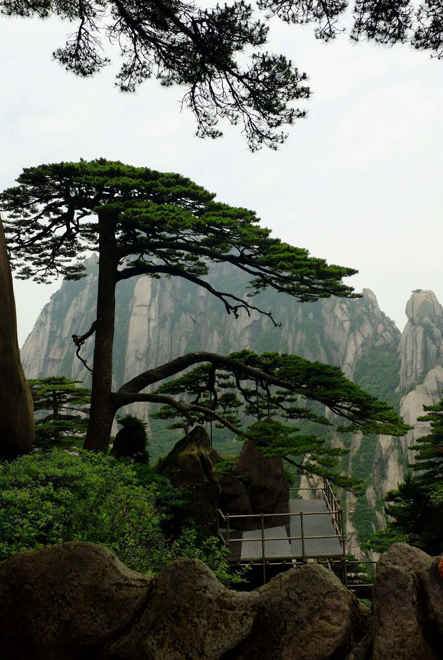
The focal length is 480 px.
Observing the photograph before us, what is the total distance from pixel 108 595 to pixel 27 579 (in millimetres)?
562

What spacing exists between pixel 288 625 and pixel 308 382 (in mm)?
8281

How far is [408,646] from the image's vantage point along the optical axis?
281 centimetres

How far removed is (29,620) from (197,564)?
116cm

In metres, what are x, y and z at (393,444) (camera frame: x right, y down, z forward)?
(19.46, 13.01, 54.61)

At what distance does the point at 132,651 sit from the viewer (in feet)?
10.1

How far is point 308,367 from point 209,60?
7132 millimetres

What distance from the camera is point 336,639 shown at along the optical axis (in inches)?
120

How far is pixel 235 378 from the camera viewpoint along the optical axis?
1296 centimetres

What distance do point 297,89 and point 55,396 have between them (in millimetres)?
15621

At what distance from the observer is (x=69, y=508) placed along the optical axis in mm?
5319

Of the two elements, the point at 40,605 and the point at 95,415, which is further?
the point at 95,415

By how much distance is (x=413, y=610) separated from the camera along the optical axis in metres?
2.90

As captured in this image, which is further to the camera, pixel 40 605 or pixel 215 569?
pixel 215 569

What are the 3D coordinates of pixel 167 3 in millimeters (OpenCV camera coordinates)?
(-657, -3948, 5696)

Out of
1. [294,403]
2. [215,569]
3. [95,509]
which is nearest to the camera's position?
[95,509]

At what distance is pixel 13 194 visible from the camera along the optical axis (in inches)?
507

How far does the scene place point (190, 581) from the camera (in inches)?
124

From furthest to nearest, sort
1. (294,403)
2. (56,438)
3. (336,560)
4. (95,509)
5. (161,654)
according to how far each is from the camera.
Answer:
(294,403) → (56,438) → (336,560) → (95,509) → (161,654)

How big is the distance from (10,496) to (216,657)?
3.15m

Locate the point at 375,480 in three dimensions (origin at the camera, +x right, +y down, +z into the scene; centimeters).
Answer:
(1688, 1655, 5289)

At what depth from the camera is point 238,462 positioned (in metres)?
14.4

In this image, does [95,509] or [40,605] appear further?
[95,509]
